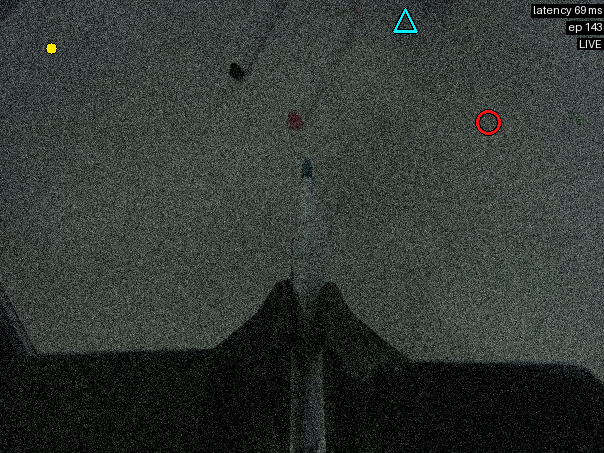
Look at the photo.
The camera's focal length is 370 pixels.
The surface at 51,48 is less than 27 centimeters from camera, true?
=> no
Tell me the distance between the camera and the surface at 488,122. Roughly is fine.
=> 24 centimeters, roughly.
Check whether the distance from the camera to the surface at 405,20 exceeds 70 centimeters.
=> no
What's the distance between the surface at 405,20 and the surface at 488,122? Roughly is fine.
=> Around 11 centimeters, point to point.
